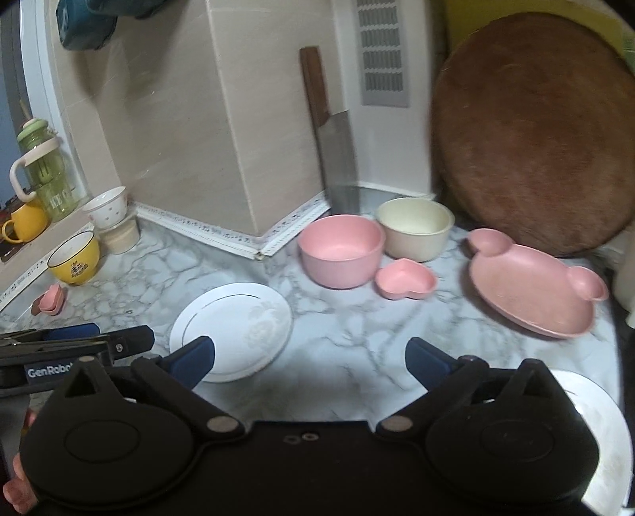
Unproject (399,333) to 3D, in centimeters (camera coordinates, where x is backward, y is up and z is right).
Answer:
(-31.9, -7.1, 10.0)

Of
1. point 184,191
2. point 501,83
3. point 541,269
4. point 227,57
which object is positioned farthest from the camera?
point 184,191

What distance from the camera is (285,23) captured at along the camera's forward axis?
276 millimetres

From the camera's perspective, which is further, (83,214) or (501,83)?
(83,214)

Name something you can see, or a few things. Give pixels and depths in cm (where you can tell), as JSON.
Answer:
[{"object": "large white plate", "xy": [603, 437]}, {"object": "cream bowl", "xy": [415, 226]}, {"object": "round wooden board", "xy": [532, 131], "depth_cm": 28.1}, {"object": "pink heart dish", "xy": [405, 280], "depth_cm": 38.3}, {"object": "green jar", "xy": [44, 171]}, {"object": "pink bear-shaped plate", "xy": [532, 294], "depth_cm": 32.0}]

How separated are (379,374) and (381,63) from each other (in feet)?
1.391

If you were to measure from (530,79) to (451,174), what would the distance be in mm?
195

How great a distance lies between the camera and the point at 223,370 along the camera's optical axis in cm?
30.5

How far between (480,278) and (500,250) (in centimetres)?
8.2

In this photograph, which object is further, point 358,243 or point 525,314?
point 358,243

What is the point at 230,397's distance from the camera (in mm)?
279

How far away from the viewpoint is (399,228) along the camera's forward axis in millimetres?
458

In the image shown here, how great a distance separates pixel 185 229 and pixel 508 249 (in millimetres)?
516

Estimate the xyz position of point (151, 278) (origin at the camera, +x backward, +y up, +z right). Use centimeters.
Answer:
(-46.3, -1.5, -27.9)

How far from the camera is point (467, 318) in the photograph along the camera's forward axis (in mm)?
317

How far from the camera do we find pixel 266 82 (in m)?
0.294

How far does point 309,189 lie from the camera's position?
0.429m

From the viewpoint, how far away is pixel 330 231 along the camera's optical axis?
0.429 meters
